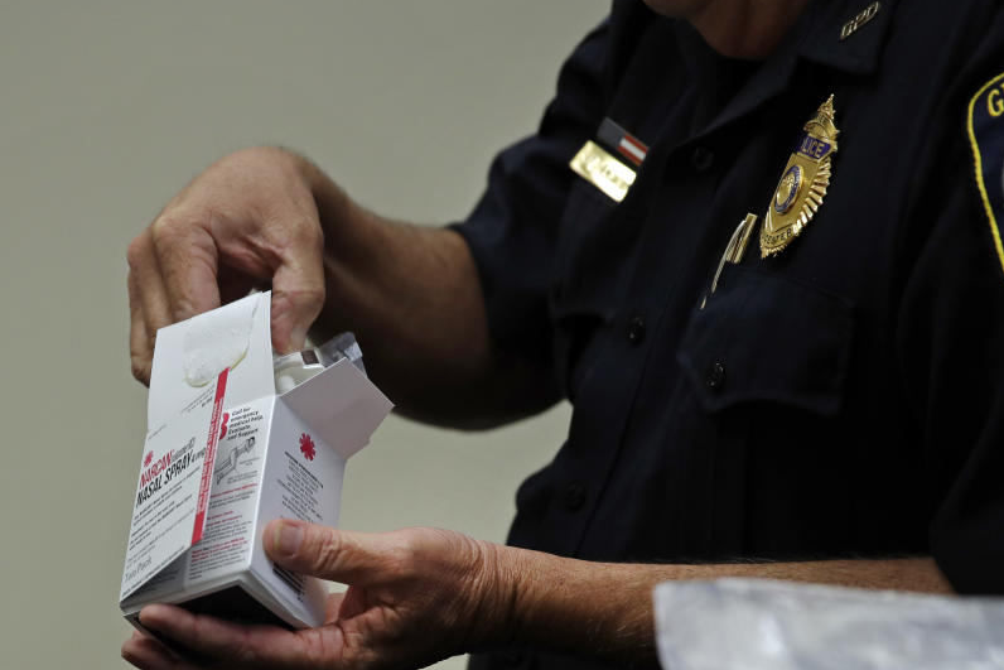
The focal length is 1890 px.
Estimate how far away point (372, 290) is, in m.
1.03
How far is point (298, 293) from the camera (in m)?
0.85
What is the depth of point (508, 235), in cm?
108.8
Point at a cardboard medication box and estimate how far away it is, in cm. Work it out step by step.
Position in the image: (236, 467)
Endpoints: (206, 611), (269, 293)
Size in the image = √((269 - 206)² + (611 - 293)²) = 324 px
Actual size ≈ 12.2 cm
Depth = focal length · actual size / size in the image = 1890 · 12.2 / 324 = 71.2 cm
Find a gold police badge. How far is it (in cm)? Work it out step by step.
Position in the image: (801, 182)
Endpoints: (771, 255), (831, 96)
Size in the image = √((831 - 771)² + (255 - 96)²) = 170 px
Actual size ≈ 7.4 cm
Depth = focal length · actual size / size in the image = 1890 · 7.4 / 170 = 82.3 cm
